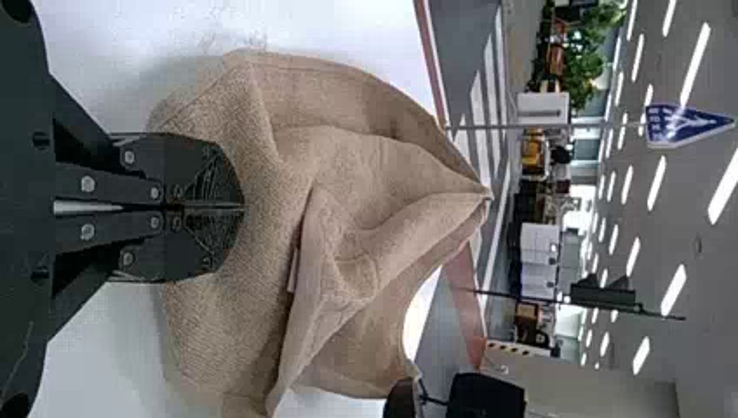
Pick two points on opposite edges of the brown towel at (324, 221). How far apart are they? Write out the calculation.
True span ≈ 27.0 cm
Edges: (312, 59), (338, 392)
Apparent span = √((338 − 312)² + (392 − 59)²) = 334 px
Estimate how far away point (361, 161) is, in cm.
30.6
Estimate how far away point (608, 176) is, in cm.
950.6
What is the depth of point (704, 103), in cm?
500.7
